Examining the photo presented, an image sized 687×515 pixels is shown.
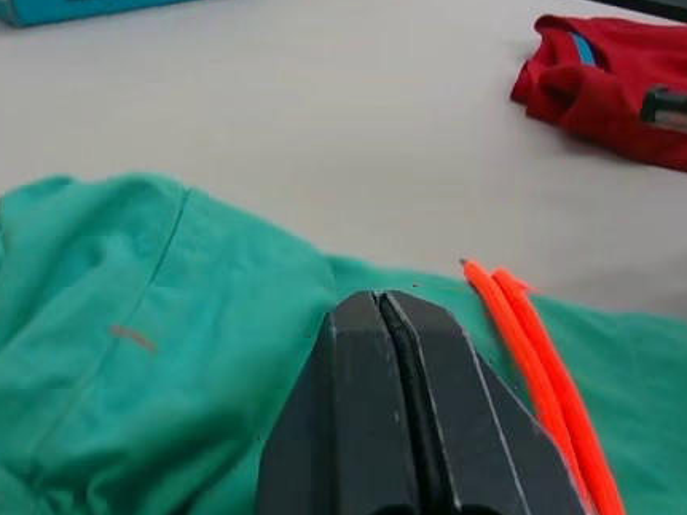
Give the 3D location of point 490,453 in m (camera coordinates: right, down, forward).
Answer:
(0.014, 0.019, 0.062)

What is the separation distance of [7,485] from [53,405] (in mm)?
14

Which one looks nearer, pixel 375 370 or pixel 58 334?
pixel 375 370

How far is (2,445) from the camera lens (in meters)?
0.093

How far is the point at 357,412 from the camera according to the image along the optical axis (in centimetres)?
6.4

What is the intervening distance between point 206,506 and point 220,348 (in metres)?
0.030

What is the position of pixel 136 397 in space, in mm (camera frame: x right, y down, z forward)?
(-34, 23, 101)

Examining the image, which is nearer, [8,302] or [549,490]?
[549,490]

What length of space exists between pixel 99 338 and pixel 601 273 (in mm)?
188

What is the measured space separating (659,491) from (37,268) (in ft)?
0.476

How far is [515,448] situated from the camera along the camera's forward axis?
63mm

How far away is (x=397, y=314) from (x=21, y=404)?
0.063m

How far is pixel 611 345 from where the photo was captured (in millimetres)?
175

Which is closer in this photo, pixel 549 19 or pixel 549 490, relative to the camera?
pixel 549 490

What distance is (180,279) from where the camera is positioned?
0.458ft

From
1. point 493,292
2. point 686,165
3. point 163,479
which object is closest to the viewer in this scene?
point 163,479

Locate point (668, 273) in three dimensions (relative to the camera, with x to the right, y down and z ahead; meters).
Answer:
(0.125, 0.006, 0.247)

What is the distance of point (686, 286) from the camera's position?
0.791ft

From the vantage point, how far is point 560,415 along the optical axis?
141 millimetres

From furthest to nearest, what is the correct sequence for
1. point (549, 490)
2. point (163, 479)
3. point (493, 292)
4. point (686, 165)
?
point (686, 165), point (493, 292), point (163, 479), point (549, 490)

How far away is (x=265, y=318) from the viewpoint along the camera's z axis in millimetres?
134

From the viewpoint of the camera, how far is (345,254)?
0.219m
